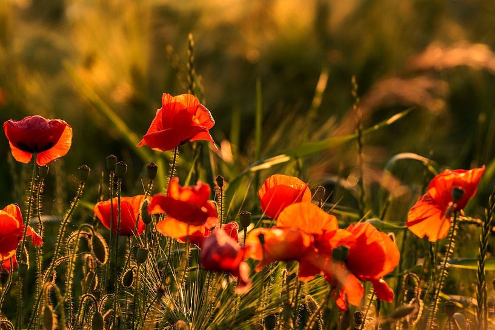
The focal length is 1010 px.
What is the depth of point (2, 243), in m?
0.849
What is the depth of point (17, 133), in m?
0.856
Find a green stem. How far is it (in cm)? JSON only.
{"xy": [172, 167], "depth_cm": 87.7}
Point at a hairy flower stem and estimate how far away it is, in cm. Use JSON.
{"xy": [111, 231], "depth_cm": 85.0}
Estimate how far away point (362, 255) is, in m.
0.777
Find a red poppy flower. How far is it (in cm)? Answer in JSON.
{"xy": [357, 263], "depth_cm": 78.0}
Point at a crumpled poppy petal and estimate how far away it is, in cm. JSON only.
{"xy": [307, 218], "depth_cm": 76.9}
